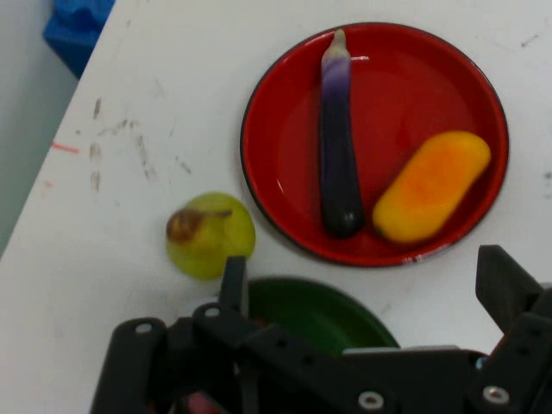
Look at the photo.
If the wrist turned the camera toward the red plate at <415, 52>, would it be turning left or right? right
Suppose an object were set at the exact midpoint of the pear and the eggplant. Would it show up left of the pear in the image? no
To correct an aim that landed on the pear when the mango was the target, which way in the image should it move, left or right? right
